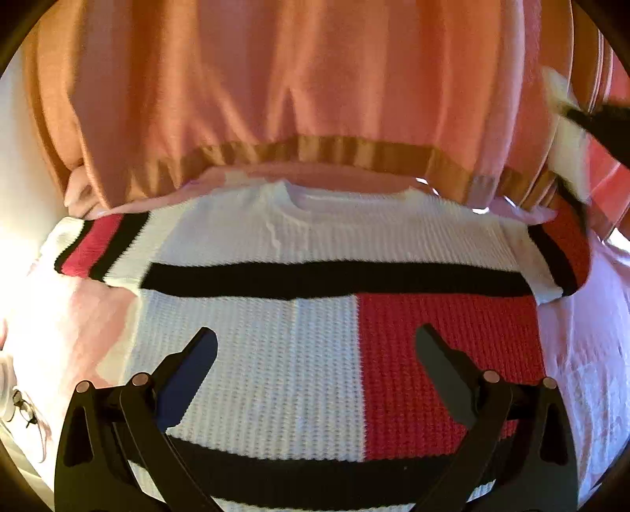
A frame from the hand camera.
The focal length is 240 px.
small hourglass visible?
Nope
